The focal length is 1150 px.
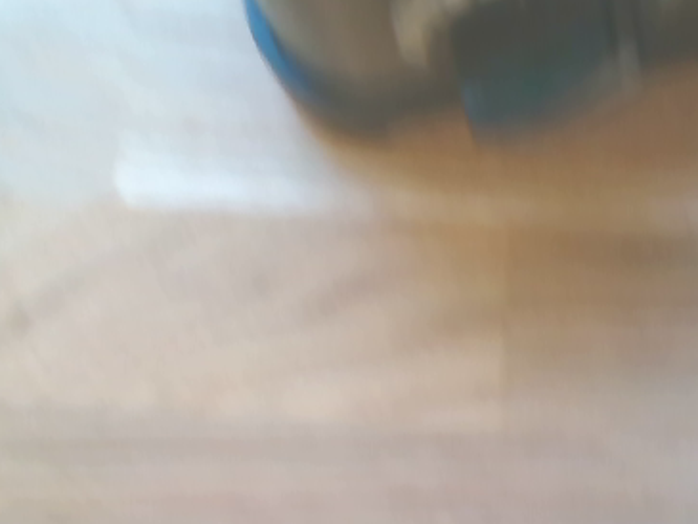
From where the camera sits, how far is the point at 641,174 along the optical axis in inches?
5.74

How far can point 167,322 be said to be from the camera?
0.152 meters

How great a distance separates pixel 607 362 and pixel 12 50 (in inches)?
3.53

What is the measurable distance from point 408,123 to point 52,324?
5.3 cm

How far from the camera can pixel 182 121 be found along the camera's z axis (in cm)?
15.7

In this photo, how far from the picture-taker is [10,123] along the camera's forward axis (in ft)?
0.527

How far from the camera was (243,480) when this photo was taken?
0.480 ft

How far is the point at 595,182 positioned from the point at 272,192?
0.138 feet

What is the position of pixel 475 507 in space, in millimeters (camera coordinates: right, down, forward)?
(15, 30, 141)

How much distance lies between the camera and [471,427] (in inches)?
5.63

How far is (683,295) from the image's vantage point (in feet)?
0.466

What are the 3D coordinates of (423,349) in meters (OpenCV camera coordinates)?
(0.009, 0.011, 0.146)

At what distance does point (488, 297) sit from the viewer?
14.6 cm

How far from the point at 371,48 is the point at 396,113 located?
1.4cm

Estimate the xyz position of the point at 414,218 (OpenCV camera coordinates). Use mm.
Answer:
(8, -6, 150)

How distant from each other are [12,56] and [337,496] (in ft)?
0.242

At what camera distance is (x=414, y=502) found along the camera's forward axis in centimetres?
14.2
